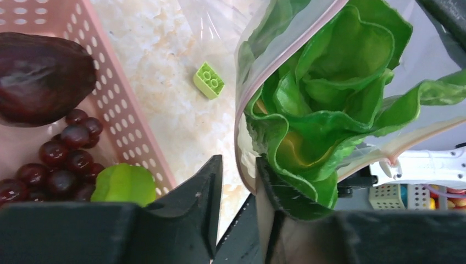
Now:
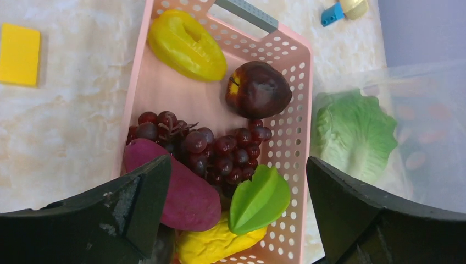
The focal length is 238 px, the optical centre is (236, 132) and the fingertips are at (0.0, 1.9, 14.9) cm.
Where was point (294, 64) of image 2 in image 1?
[71, 11]
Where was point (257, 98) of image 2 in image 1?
[17, 99]
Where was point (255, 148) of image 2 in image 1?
[79, 158]
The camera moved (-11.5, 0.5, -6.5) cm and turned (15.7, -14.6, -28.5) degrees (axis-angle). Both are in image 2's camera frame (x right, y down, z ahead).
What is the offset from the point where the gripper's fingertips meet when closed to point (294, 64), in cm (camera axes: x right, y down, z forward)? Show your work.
Same point in image 1: (71, 11)
Lens distortion: small
Corrected for the turn = (71, 11) rotated by (-15.7, 14.6, 28.5) degrees = (205, 53)
Parallax in x = 205 − 294 = -89 px
Pixels from centre = 205 − 236 = -31 px
Depth = (focal length × move right − pixels from centre × move ahead) / parallax = (238 × (-11.5) − (-31) × (-6.5)) / (-89) = (-2737 − 201.5) / (-89) = -2938.5 / (-89) = 33.0 cm
Right of the camera = (x − centre x) × depth / focal length = (294 − 236) × 33.0 / 238 = 8.0 cm
Down from the camera = (y − centre y) × depth / focal length = (64 − 132) × 33.0 / 238 = -9.4 cm
From the fingertips = (right, down, depth) − fingertips = (8.0, -9.4, 33.0) − (0.0, 1.9, 14.9) = (8.0, -11.3, 18.1) cm
Would the fingertips close on that exact spot? no
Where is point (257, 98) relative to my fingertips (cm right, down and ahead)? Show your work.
Same point in image 1: (17, 99)
Lens distortion: small
Corrected for the turn = (17, 99) rotated by (-15.7, 14.6, 28.5) degrees = (133, 94)
Parallax in x = 133 − 257 = -124 px
Pixels from centre = 133 − 236 = -103 px
Depth = (focal length × move right − pixels from centre × move ahead) / parallax = (238 × (-11.5) − (-103) × (-6.5)) / (-124) = (-2737 − 669.5) / (-124) = -3406.5 / (-124) = 27.5 cm
Right of the camera = (x − centre x) × depth / focal length = (257 − 236) × 27.5 / 238 = 2.4 cm
Down from the camera = (y − centre y) × depth / focal length = (98 − 132) × 27.5 / 238 = -3.9 cm
From the fingertips = (right, down, depth) − fingertips = (2.4, -3.9, 27.5) − (0.0, 1.9, 14.9) = (2.4, -5.8, 12.6) cm
Would the fingertips close on that exact spot? no
